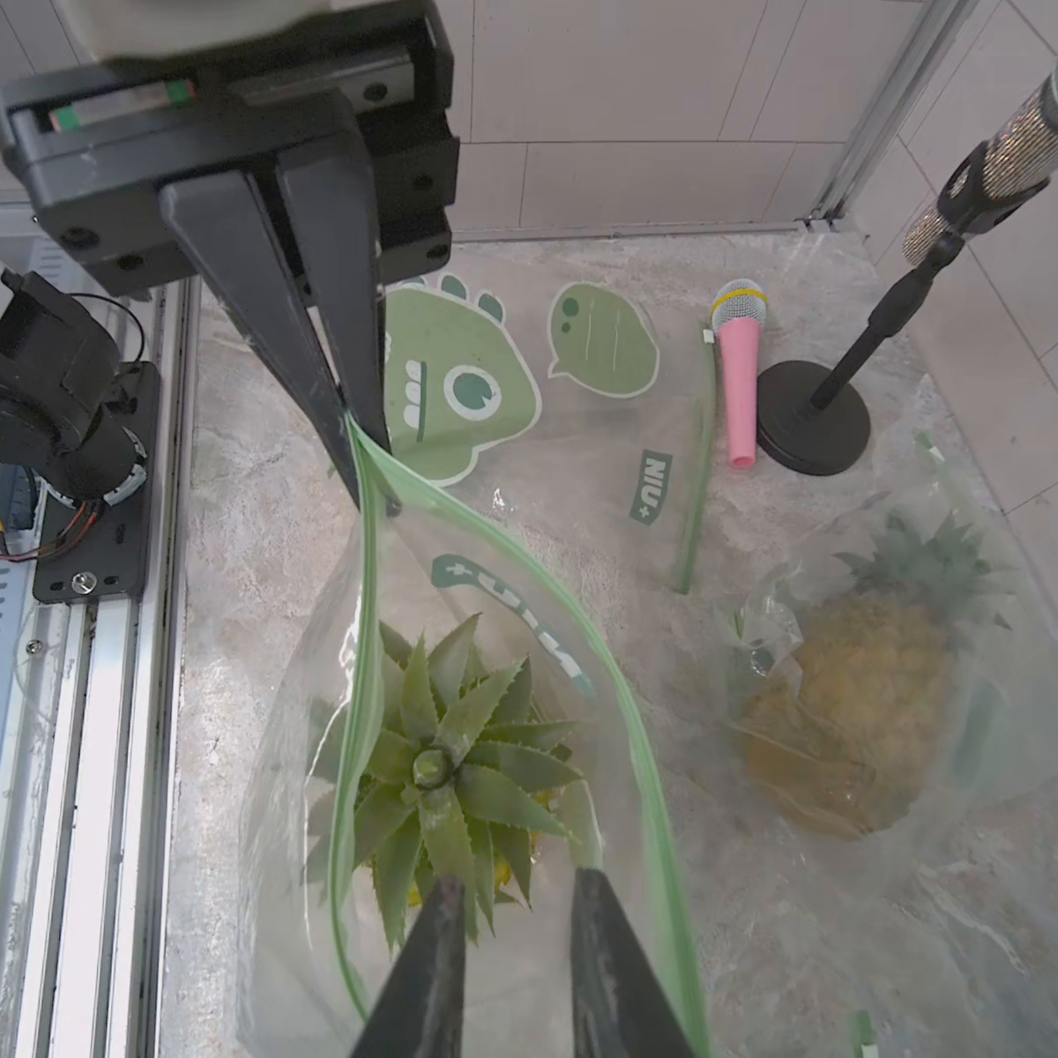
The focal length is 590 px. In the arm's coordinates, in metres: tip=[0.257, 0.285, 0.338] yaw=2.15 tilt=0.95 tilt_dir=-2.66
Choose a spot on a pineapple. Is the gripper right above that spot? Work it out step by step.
Pineapple: at (845, 740)
Going straight down, the gripper lands at: (452, 893)
Error right in the image ~ 0.215 m
Error up in the image ~ 0.073 m
Image right, in the arm's axes = (cos(yaw), sin(yaw)) = (cos(2.15), sin(2.15)) = (-0.547, 0.837)
Image up, in the arm's axes = (-sin(yaw), cos(yaw)) = (-0.837, -0.547)
Move = error right * image right + error up * image up = 0.215 * (-0.547, 0.837) + 0.073 * (-0.837, -0.547) = (-0.179, 0.140) m
Goal = tip + move = (0.257, 0.285) + (-0.179, 0.140) = (0.078, 0.425) m
Distance to move = sqrt((-0.179)**2 + 0.140**2) = 0.227 m
Lined up (within 0.02 m)? 0.227 >= 0.02, so no
